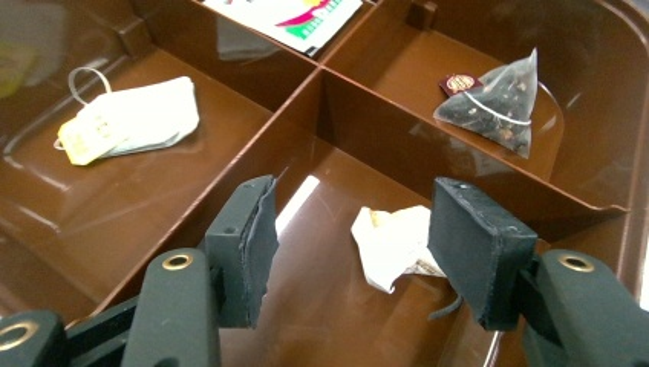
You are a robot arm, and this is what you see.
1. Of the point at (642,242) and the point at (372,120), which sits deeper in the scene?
the point at (372,120)
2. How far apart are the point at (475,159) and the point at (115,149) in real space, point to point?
16.5 centimeters
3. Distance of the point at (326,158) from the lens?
17.5 centimeters
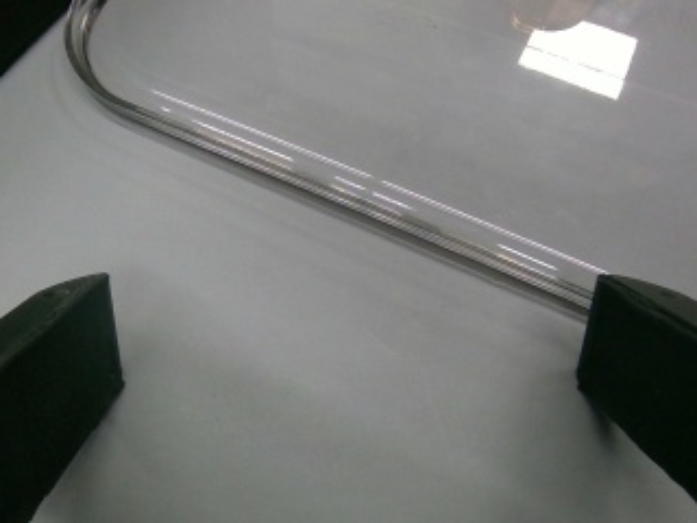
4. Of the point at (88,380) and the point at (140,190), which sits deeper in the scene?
the point at (140,190)
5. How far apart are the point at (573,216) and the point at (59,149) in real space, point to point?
17.8 centimeters
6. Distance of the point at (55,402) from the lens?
7.8 centimeters
